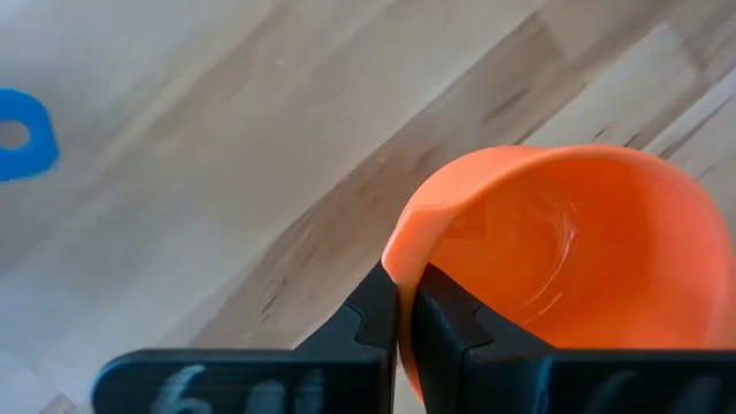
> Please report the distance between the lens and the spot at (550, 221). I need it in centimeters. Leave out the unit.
13.3
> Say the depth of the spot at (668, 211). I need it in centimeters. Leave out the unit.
10.8
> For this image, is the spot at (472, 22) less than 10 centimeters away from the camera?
no
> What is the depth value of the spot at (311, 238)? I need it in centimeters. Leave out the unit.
17.2
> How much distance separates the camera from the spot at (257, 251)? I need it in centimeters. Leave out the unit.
17.0
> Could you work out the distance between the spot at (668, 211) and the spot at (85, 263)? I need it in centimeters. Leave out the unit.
22.0
